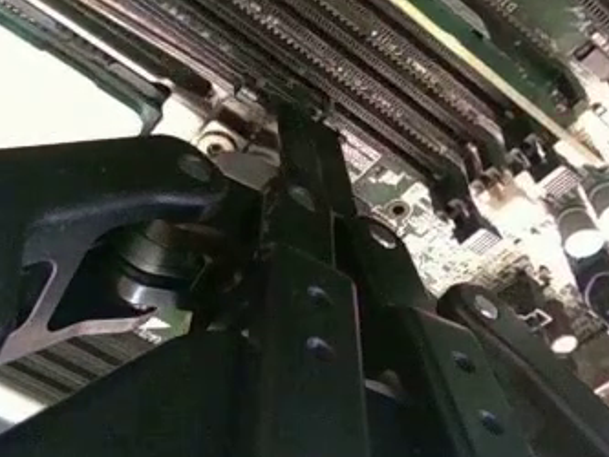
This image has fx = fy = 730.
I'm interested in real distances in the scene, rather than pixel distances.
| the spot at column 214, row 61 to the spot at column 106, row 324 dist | 6.4 cm |
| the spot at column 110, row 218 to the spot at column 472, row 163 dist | 8.6 cm |
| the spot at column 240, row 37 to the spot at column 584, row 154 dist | 6.7 cm |
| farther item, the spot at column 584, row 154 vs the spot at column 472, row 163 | the spot at column 472, row 163 |
